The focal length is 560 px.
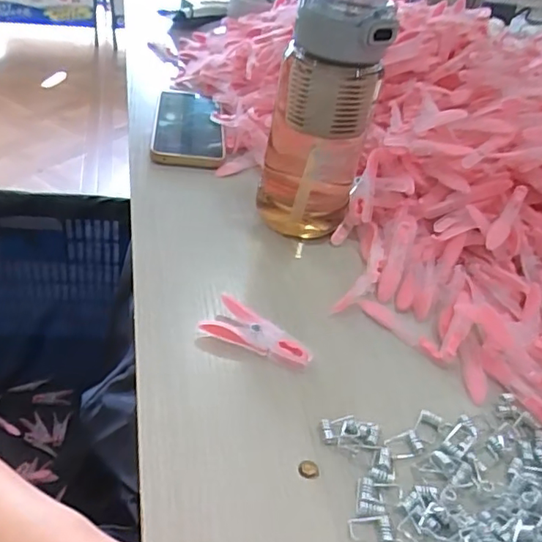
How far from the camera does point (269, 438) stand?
34.4 cm

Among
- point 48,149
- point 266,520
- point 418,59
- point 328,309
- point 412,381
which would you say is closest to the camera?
point 266,520

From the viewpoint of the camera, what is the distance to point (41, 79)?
231.0cm

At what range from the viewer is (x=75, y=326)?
1.266m

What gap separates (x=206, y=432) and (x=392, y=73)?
1.362 feet

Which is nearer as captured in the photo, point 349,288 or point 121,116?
point 349,288

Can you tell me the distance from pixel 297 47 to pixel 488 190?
0.691 ft

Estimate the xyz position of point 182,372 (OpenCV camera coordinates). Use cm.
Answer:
(-5.9, 6.7, 37.4)

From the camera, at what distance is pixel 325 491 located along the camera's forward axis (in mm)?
322

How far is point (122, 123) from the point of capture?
202.3cm

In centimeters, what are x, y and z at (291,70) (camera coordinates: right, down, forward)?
(1.7, -16.0, 44.8)

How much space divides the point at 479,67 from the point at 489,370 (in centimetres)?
31.3

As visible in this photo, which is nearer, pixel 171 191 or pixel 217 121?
pixel 171 191

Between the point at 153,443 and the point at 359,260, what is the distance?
233 mm

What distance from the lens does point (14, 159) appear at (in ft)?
6.010

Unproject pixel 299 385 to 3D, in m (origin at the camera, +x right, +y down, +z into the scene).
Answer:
(0.018, 0.076, 0.375)

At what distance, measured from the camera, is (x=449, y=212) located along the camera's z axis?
1.614ft

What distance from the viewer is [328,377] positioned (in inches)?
15.16

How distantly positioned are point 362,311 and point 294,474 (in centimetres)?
14.9

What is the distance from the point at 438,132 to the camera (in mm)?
522

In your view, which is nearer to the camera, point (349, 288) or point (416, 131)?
point (349, 288)

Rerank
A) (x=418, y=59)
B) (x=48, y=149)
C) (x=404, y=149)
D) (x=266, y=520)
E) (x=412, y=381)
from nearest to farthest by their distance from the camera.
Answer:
(x=266, y=520), (x=412, y=381), (x=404, y=149), (x=418, y=59), (x=48, y=149)

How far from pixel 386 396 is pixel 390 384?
0.011 meters
